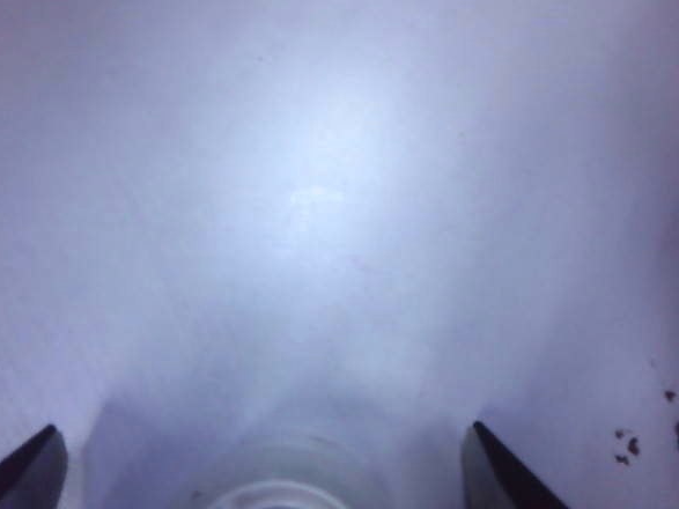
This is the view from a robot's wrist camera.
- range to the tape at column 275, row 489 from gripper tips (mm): 18
